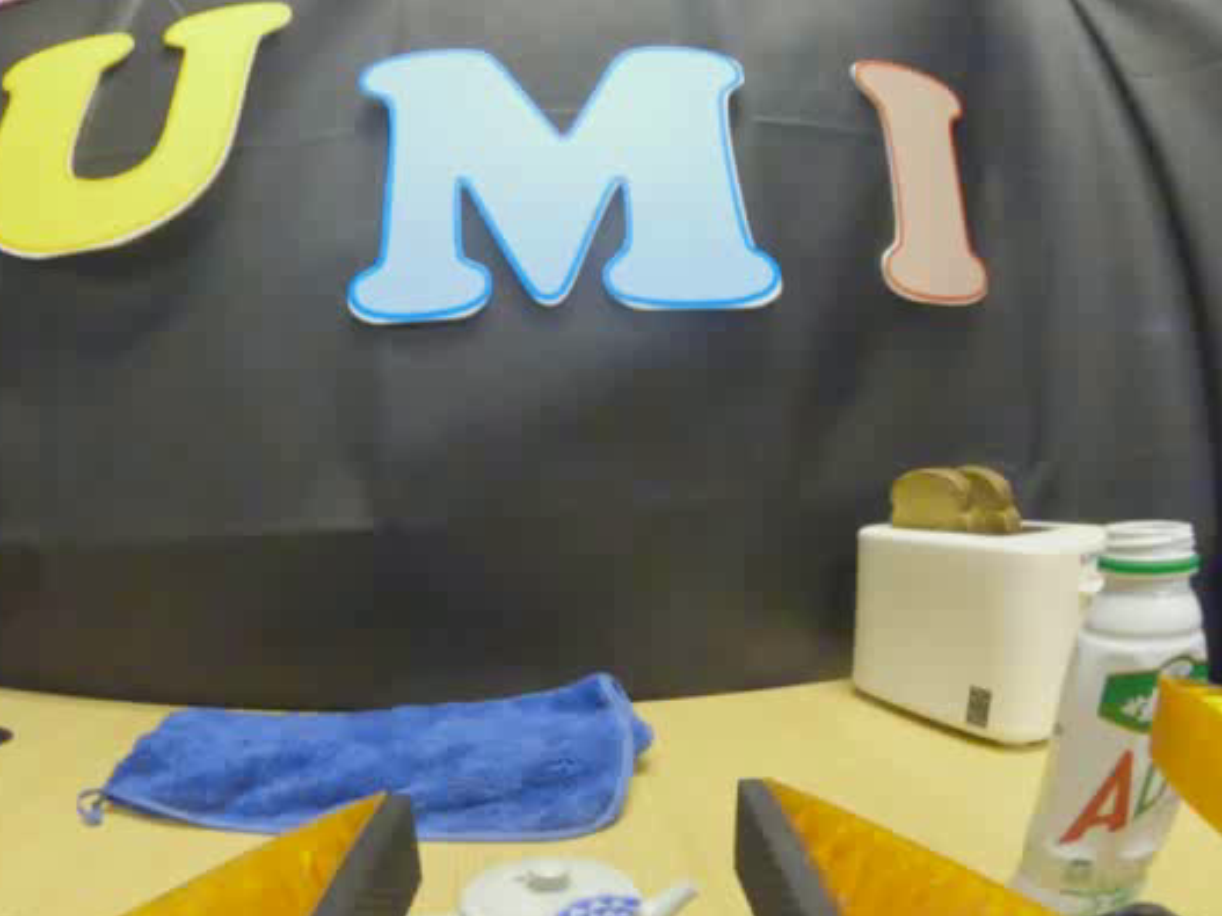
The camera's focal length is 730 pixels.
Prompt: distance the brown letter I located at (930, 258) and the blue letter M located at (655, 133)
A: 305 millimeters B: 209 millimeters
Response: A

